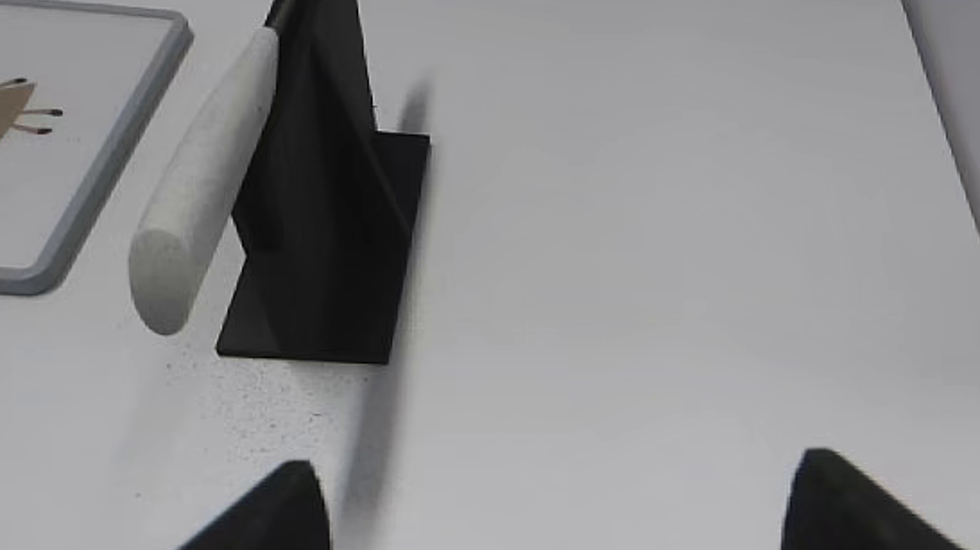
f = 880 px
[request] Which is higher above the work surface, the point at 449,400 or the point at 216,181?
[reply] The point at 216,181.
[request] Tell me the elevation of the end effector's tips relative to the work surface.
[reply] Around 23.2 centimetres.
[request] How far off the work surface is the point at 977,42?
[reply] Around 4.1 centimetres.
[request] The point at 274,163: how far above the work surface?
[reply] Around 11.5 centimetres.
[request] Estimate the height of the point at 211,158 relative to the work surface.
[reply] Around 14.9 centimetres.
